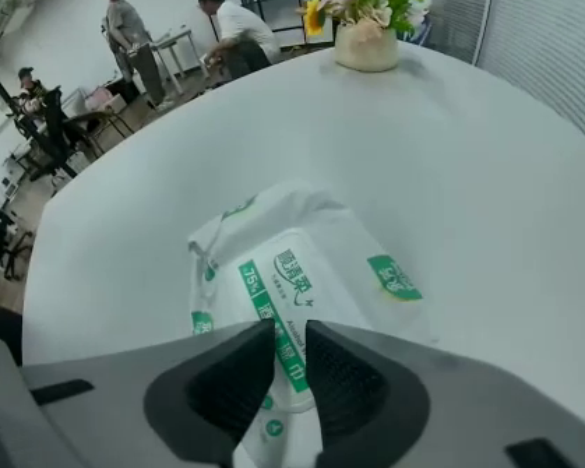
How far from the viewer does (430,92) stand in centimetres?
27.2

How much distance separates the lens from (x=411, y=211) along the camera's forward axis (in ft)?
0.584

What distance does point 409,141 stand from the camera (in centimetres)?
22.2

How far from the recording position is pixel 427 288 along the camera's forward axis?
5.64 inches

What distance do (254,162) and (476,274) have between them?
24.9 centimetres

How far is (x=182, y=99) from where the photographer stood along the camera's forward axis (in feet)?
7.861

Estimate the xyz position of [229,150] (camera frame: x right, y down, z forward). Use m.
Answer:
(-0.083, -0.111, 0.262)

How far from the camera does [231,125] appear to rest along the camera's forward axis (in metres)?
0.294

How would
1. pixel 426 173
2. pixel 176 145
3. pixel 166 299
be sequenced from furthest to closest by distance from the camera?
pixel 176 145 > pixel 426 173 > pixel 166 299

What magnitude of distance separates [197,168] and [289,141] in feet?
0.409

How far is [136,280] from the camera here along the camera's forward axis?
0.185m

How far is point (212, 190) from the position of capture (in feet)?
0.752

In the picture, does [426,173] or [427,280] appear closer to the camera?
[427,280]

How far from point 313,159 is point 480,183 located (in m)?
0.188

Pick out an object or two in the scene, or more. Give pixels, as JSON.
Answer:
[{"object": "pack", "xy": [303, 240]}]

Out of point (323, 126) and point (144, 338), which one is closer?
point (144, 338)

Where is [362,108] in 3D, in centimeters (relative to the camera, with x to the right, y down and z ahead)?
(10.1, -18.0, 26.7)

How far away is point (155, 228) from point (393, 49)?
477 mm
